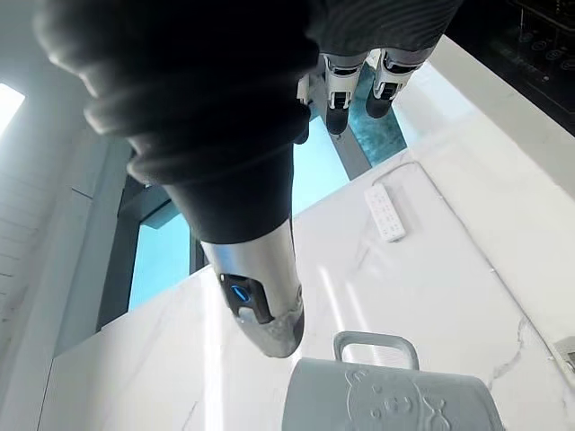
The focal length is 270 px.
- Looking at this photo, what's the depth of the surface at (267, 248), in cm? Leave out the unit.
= 7.0
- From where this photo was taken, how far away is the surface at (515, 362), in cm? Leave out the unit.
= 43.1
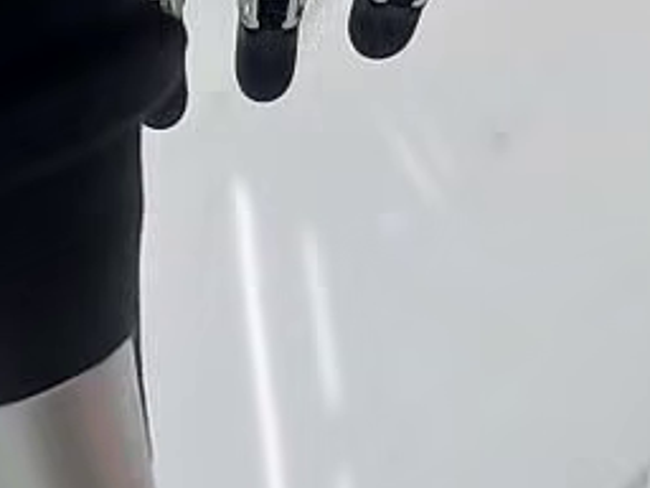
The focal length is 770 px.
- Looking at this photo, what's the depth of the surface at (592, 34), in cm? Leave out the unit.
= 68.7
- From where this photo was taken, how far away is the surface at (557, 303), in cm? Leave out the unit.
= 61.2
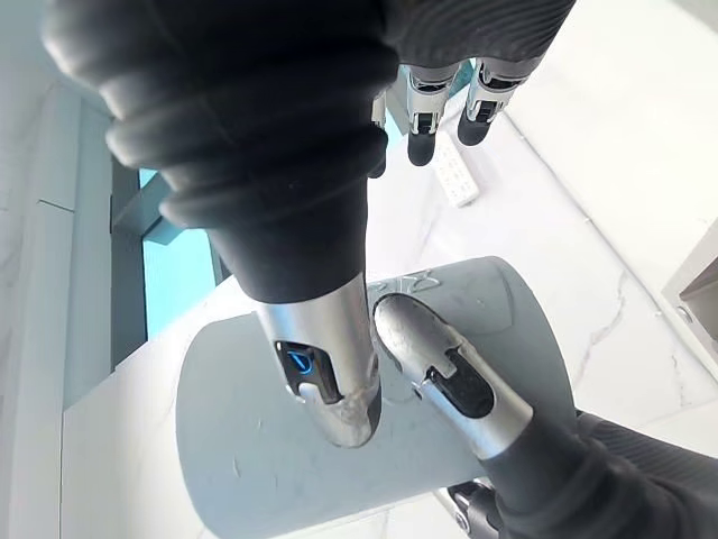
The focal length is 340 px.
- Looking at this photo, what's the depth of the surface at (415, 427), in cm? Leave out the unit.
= 10.4
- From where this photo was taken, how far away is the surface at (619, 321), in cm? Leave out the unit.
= 57.9
